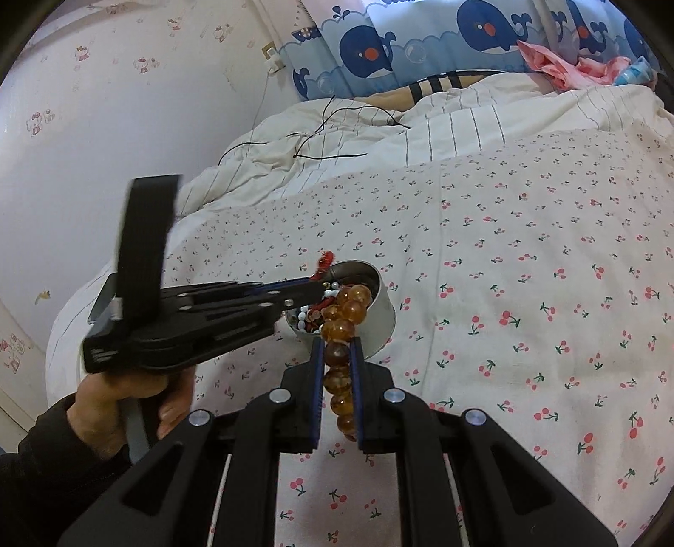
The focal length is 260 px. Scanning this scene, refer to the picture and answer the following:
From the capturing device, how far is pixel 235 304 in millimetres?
149

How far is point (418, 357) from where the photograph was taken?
0.19 m

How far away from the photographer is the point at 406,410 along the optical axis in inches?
2.66

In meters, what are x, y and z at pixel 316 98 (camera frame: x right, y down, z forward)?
(-0.084, -0.733, 0.912)

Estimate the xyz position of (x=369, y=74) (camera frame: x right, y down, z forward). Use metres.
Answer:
(0.124, -0.759, 0.780)

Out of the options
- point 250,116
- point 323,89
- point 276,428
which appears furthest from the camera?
point 250,116

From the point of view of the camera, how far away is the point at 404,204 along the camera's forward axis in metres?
0.38

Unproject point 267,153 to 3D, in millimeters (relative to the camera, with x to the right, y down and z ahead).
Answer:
(-233, -404, 788)

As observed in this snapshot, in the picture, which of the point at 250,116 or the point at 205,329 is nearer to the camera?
the point at 205,329

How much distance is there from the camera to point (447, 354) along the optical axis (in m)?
0.17

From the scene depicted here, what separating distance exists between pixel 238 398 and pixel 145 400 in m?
0.13

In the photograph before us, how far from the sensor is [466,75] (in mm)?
632

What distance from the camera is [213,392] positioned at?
26.7cm

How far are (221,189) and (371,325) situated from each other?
2.371 ft

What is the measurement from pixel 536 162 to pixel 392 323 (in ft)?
1.10

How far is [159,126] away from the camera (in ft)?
2.30

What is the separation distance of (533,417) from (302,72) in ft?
3.88

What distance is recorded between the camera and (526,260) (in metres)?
0.20

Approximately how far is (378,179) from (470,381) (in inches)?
16.77

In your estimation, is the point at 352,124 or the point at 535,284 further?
the point at 352,124

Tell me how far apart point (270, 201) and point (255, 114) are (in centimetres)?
62.5

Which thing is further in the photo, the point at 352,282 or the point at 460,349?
the point at 352,282

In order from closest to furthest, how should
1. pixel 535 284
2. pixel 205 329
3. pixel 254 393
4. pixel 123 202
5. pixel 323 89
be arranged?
pixel 205 329 < pixel 535 284 < pixel 254 393 < pixel 123 202 < pixel 323 89
